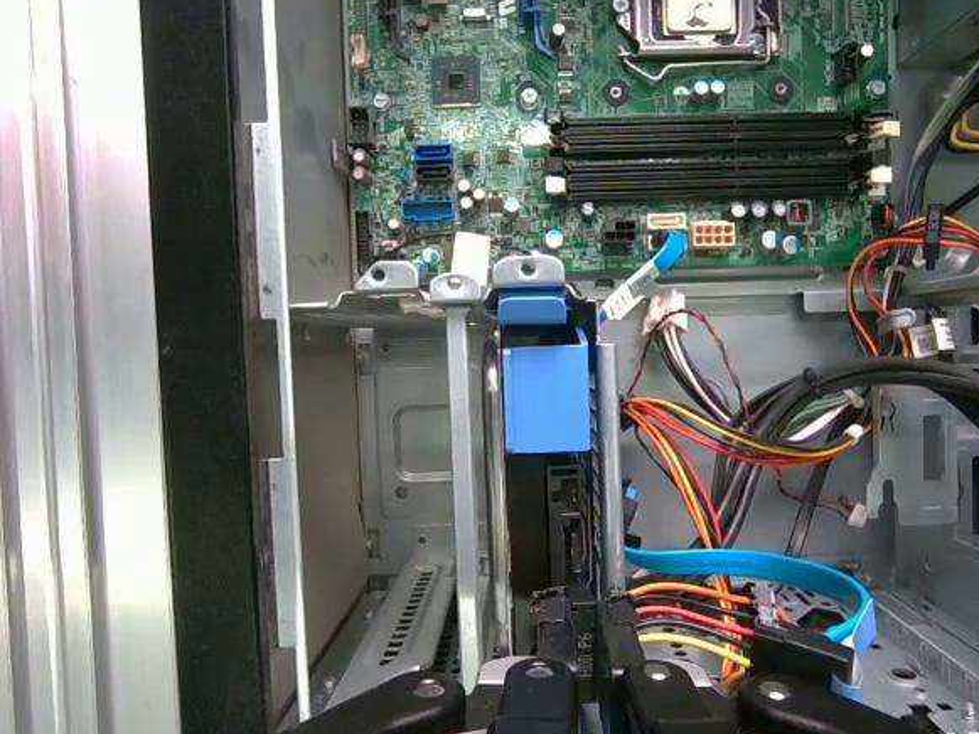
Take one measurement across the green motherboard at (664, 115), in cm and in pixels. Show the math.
Real size ~ 23.3 cm
Opposite edges: (351, 115), (872, 115)
Size in the image = 872 - 351 = 521 px
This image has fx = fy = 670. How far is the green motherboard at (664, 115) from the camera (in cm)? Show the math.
Depth = focal length * real size / size in the image = 670 * 23.3 / 521 = 30.0 cm
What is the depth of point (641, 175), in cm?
30.0
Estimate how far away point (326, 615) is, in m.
0.236
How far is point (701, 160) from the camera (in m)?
0.300
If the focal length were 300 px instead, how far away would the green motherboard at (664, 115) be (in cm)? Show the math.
Depth = focal length * real size / size in the image = 300 * 23.3 / 521 = 13.4 cm
